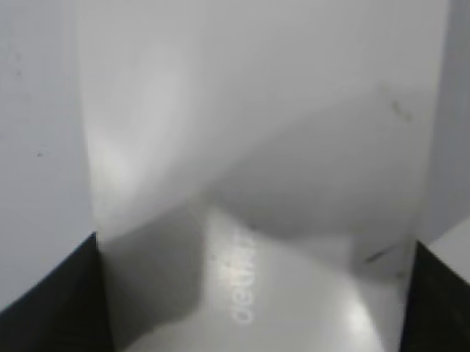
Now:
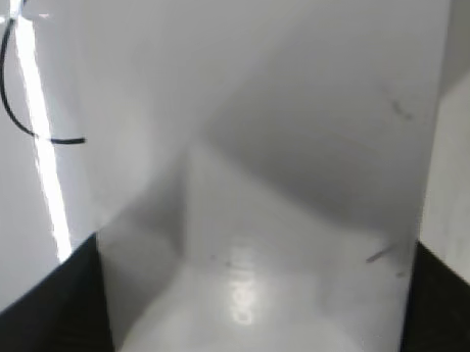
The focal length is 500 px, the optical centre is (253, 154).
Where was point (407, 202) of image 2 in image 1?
moved
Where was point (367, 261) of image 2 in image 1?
moved
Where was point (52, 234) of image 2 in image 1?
out of view
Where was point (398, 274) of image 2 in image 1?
moved
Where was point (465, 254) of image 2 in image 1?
out of view
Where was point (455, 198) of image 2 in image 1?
out of view
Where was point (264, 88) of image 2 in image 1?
out of view
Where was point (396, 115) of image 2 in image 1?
moved
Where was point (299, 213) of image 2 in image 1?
out of view
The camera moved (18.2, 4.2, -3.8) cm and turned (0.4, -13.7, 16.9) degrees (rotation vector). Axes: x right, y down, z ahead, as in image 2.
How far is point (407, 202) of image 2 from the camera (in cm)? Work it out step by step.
Same point in image 1: it moved, so can't triangulate
Depth ≈ 8.9 cm
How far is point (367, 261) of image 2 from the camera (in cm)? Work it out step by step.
Same point in image 1: it moved, so can't triangulate
Depth ≈ 9.3 cm
